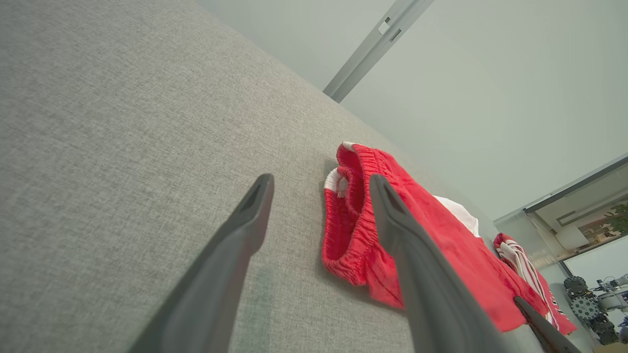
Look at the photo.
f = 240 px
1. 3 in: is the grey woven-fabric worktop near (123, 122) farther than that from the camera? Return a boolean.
true
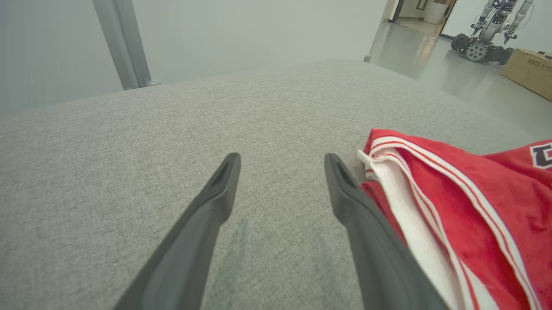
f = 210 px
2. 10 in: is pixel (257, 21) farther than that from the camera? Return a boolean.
true
